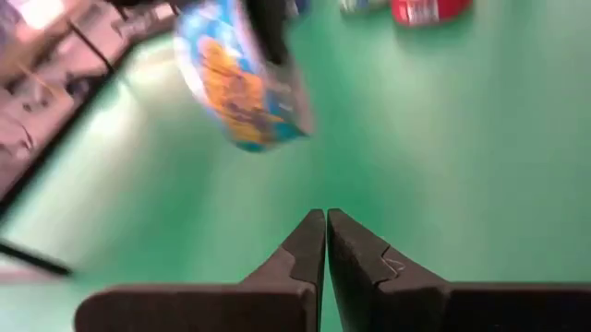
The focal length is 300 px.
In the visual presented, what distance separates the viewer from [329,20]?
38.8 centimetres

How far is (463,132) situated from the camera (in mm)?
214

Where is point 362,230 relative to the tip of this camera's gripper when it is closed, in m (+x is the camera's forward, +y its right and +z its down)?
(-0.025, 0.008, -0.002)

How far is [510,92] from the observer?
219mm

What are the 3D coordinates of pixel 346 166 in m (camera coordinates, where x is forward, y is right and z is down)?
(0.234, 0.038, -0.002)

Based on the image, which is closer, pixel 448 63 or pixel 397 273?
pixel 397 273

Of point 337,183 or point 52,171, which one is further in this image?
point 52,171

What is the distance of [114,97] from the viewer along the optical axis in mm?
508

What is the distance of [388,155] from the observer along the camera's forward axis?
0.226 metres

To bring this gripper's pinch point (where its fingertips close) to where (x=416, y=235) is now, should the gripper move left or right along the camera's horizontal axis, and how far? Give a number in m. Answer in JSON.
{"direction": "right", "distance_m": 0.062}

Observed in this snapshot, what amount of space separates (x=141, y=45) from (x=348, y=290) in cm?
70.4

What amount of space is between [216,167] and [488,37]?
276 millimetres

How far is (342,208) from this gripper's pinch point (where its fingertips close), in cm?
10.6

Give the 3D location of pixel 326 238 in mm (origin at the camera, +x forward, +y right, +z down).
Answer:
(90, 8, 21)

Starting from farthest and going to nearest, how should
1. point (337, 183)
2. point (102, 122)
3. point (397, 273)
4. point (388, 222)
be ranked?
point (102, 122) > point (337, 183) > point (388, 222) > point (397, 273)

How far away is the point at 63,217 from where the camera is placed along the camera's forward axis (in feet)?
1.123

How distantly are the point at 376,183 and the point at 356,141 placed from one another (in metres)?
0.046

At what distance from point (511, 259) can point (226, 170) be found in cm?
22.6

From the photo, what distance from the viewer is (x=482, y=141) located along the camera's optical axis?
203mm

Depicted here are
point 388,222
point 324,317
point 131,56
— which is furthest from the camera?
point 131,56

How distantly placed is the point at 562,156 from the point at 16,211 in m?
0.578

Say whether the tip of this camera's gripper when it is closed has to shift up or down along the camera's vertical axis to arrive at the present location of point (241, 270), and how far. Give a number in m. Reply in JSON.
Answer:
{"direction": "down", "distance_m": 0.053}

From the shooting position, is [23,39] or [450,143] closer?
[450,143]

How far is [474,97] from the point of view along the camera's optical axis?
229mm

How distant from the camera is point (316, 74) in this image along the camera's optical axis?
12.88 inches

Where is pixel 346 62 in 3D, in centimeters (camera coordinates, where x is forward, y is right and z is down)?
(31.9, 5.2, -11.4)

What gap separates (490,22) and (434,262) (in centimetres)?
23.7
